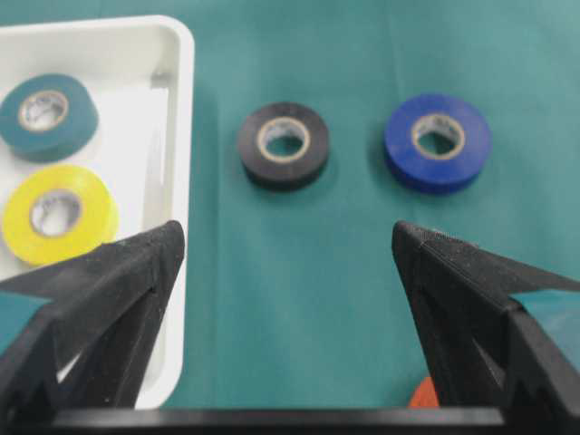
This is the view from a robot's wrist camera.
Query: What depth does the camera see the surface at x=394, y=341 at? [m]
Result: roughly 0.371 metres
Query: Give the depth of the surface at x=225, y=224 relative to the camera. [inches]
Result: roughly 16.2 inches
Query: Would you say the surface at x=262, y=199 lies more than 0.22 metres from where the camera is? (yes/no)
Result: yes
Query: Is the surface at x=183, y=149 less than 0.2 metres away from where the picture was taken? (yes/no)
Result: no
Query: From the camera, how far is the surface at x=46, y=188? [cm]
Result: roughly 40.5 centimetres
